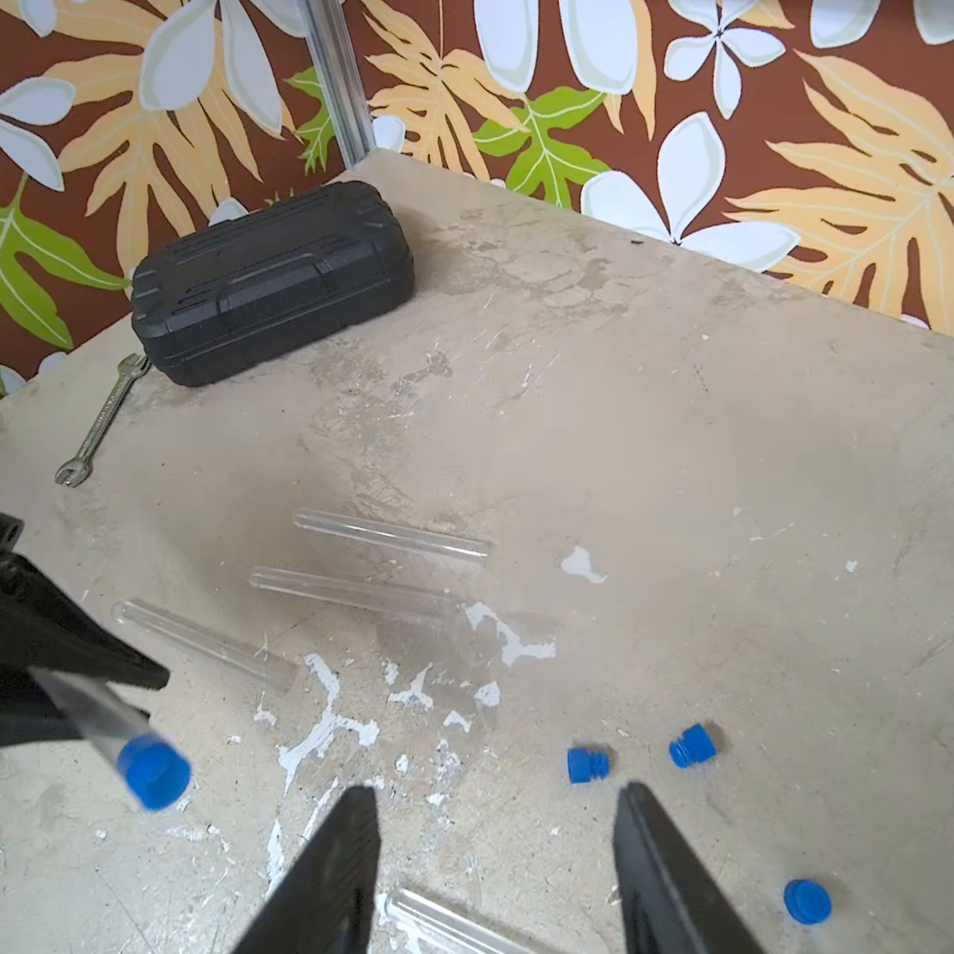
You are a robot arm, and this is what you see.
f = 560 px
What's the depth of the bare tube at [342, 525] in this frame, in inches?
The bare tube at [342, 525] sits about 15.8 inches away.
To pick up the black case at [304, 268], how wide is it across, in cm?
Around 13.3 centimetres across.
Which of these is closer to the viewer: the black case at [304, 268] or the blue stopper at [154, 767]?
That would be the blue stopper.
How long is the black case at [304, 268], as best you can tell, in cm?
It's 24.1 centimetres long.
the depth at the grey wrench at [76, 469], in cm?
Estimated at 47.9 centimetres.
